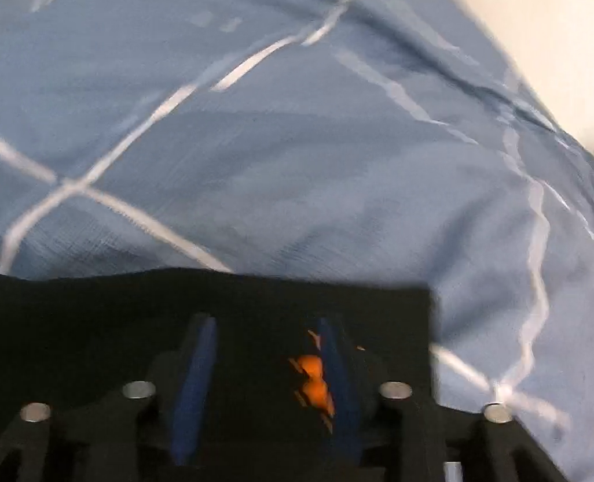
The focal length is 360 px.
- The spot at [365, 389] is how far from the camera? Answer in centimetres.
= 8.1
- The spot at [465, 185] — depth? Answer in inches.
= 10.9
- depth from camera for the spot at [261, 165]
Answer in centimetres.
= 21.1
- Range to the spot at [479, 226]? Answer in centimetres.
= 25.4
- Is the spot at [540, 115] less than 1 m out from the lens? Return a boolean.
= true
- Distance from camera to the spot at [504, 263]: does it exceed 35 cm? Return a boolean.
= false
